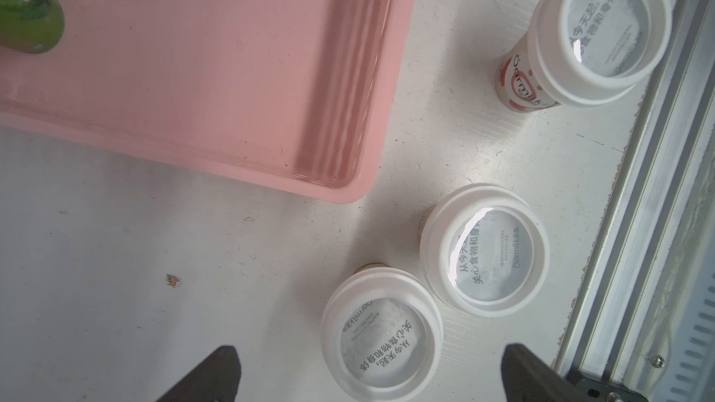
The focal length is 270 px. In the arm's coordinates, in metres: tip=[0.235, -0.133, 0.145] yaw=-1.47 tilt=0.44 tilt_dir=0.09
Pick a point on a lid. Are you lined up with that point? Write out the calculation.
Lid: at (381, 315)
Where the gripper would land: (353, 282)
Offset right in the picture ~ 0.015 m
Offset up in the picture ~ -0.017 m
Picture right, in the arm's axes = (cos(yaw), sin(yaw)) = (cos(-1.47), sin(-1.47)) = (0.101, -0.995)
Picture up, in the arm's axes = (-sin(yaw), cos(yaw)) = (0.995, 0.101)
Move = offset right * picture right + offset up * picture up = 0.015 * (0.101, -0.995) + (-0.017) * (0.995, 0.101) = (-0.015, -0.017) m
New position = tip + move = (0.235, -0.133) + (-0.015, -0.017) = (0.220, -0.150) m
Distance to move = sqrt((-0.015)**2 + (-0.017)**2) = 0.023 m
Lined up (within 0.02 m)? 0.023 >= 0.02, so no
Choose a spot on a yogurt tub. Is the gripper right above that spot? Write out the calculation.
Yogurt tub: at (592, 45)
Where the gripper would land: (353, 282)
Offset right in the picture ~ 0.130 m
Offset up in the picture ~ 0.126 m
Picture right, in the arm's axes = (cos(yaw), sin(yaw)) = (cos(-1.47), sin(-1.47)) = (0.101, -0.995)
Picture up, in the arm's axes = (-sin(yaw), cos(yaw)) = (0.995, 0.101)
Move = offset right * picture right + offset up * picture up = 0.130 * (0.101, -0.995) + 0.126 * (0.995, 0.101) = (0.139, -0.117) m
New position = tip + move = (0.235, -0.133) + (0.139, -0.117) = (0.374, -0.250) m
Distance to move = sqrt(0.139**2 + (-0.117)**2) = 0.182 m
Lined up (within 0.02 m)? 0.182 >= 0.02, so no
